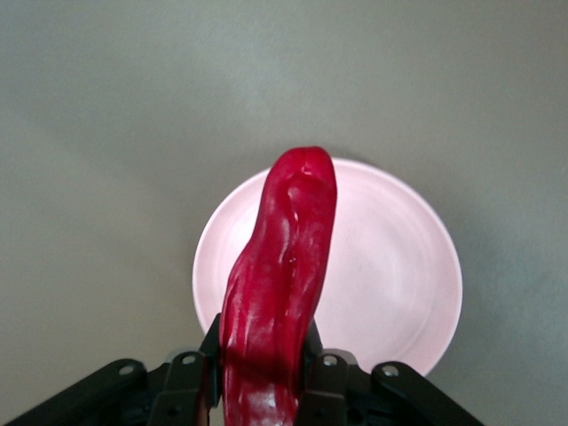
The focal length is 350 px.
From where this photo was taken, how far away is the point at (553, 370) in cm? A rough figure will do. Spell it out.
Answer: Twenty-seven centimetres
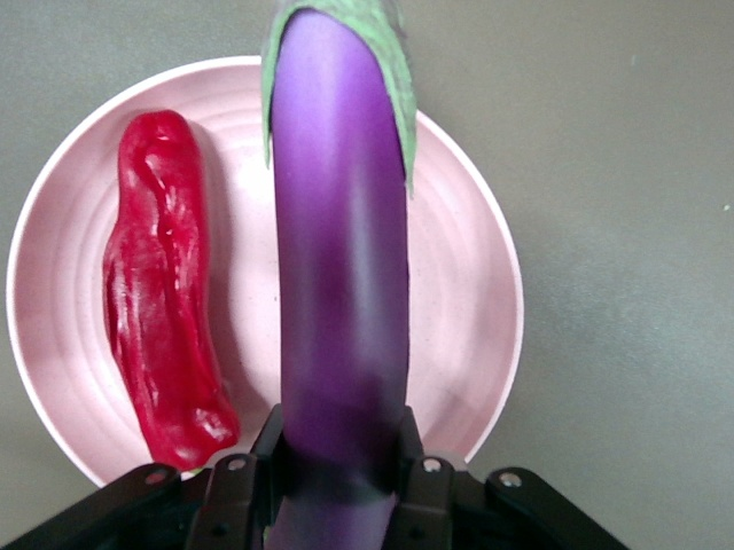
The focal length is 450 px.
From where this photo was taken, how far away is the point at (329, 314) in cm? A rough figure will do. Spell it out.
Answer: Twelve centimetres
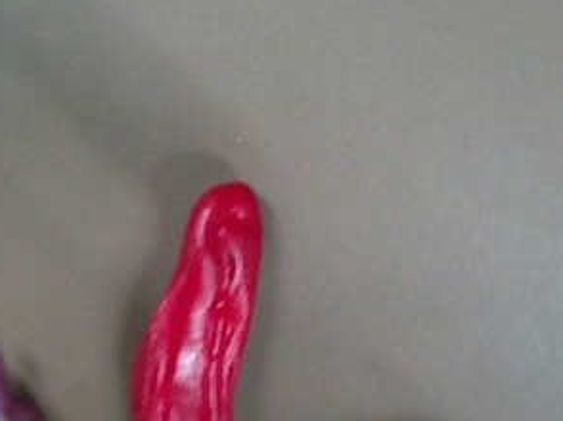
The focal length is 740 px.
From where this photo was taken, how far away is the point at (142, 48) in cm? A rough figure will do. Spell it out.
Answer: Twenty-seven centimetres
